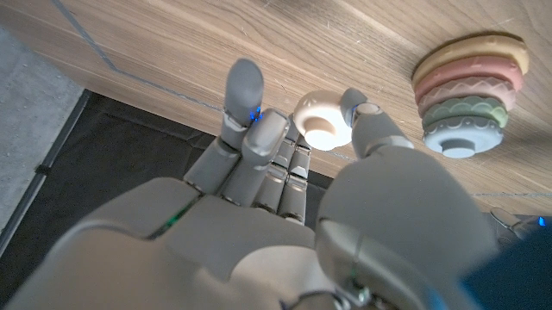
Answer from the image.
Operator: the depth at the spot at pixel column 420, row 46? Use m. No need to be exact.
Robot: The spot at pixel column 420, row 46 sits about 0.21 meters away.
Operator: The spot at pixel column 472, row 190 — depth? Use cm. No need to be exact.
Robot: Depth: 54 centimeters.
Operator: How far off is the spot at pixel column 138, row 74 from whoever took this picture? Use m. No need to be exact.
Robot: Its depth is about 0.44 meters.
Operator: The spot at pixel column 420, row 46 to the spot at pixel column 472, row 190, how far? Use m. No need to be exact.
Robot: roughly 0.55 meters
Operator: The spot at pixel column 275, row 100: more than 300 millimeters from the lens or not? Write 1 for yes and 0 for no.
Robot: 1
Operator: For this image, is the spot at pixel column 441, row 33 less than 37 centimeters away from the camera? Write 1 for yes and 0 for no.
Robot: 1
